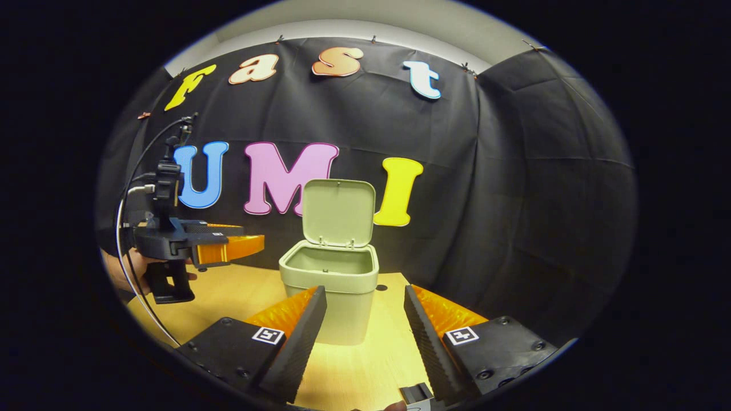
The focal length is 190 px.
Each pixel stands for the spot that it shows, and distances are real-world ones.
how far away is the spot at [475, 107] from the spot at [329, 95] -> Roughly 66.0cm in a straight line.
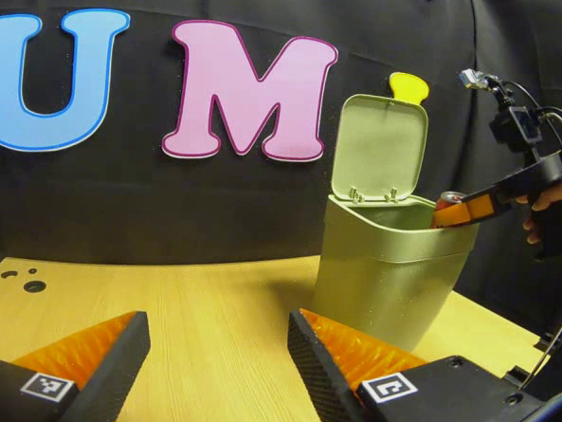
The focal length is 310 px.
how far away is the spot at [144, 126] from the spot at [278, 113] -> Roughly 26.4cm in a straight line.
